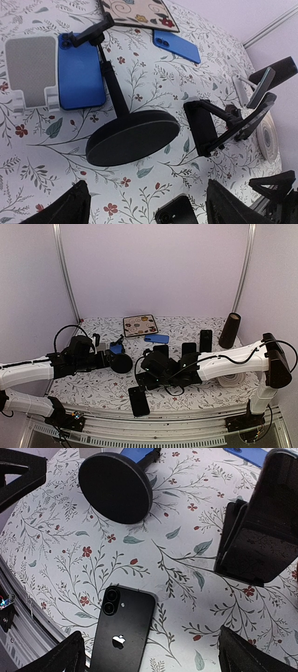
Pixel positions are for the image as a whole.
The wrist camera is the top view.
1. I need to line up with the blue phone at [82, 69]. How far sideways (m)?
I'd say 0.105 meters to the left.
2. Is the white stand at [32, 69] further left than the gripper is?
Yes
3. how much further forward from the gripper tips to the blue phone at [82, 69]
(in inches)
Estimated 6.9 inches.
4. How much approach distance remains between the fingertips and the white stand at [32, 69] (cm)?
8.7 centimeters from the fingertips.
